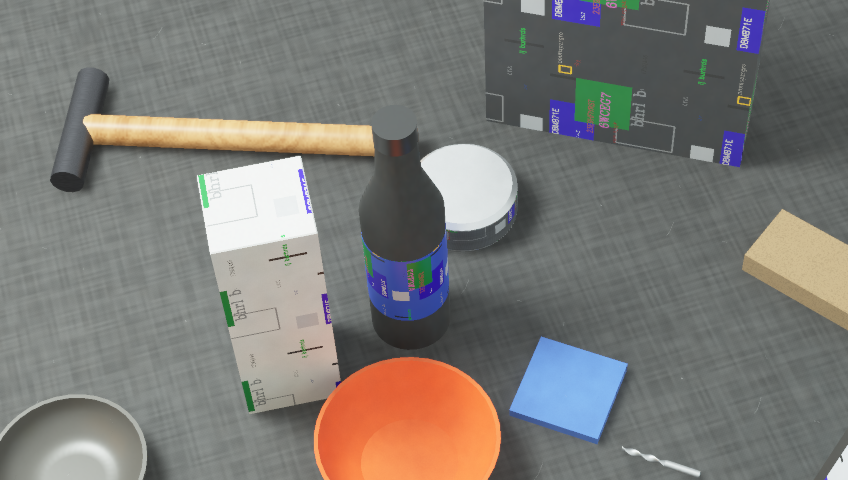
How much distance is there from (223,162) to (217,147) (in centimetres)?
1.4

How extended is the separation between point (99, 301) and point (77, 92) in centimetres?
19.5

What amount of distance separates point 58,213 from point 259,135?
0.172m

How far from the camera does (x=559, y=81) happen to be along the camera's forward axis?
138.7cm

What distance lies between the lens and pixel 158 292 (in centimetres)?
136.6

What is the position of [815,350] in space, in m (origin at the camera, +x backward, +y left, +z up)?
(-1.311, -0.290, -0.082)

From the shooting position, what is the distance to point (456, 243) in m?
1.364

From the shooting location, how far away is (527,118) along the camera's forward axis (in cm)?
143.4

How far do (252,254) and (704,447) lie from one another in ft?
1.191

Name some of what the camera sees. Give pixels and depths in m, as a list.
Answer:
- hammer (184, 133): 1.428 m
- tile (568, 390): 1.290 m

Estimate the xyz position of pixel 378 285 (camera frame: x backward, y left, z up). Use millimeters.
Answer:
(-1270, 33, -33)

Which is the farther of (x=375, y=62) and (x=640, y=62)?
(x=375, y=62)

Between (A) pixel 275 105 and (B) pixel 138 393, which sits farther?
(A) pixel 275 105

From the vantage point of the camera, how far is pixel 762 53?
58.34 inches

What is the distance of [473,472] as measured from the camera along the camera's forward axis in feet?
4.087

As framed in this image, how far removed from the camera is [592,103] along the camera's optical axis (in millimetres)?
1397

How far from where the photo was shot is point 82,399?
127.9cm
